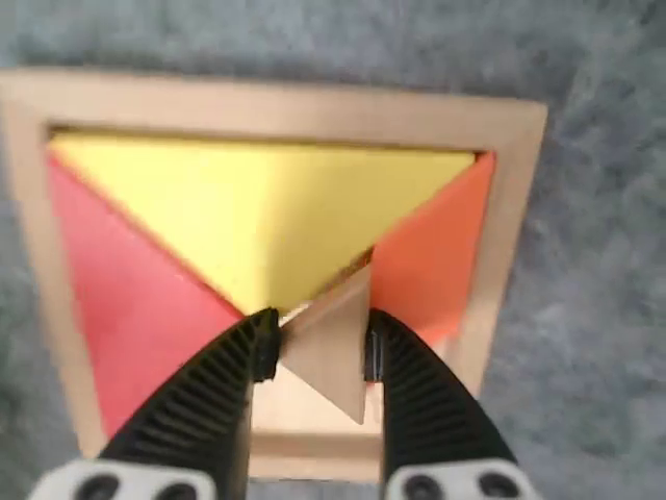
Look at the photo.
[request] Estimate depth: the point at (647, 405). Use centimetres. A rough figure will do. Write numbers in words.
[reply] Sixteen centimetres
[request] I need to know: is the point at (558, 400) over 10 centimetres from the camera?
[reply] Yes
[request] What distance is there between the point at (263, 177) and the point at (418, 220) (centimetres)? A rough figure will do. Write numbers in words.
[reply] Four centimetres
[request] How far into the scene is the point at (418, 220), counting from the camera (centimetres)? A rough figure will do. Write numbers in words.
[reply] Twelve centimetres
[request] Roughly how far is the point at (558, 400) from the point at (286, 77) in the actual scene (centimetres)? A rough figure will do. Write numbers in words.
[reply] Thirteen centimetres
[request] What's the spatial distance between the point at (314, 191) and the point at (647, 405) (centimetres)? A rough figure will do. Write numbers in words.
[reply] Thirteen centimetres
